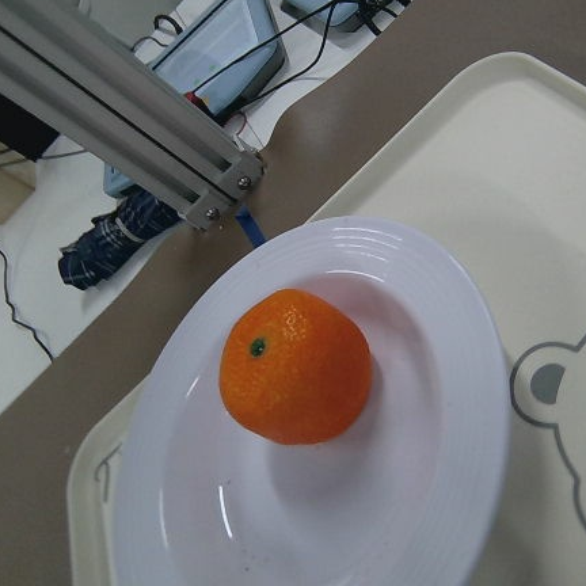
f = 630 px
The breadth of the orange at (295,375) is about 70 millimeters.
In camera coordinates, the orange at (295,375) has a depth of 268 millimeters.
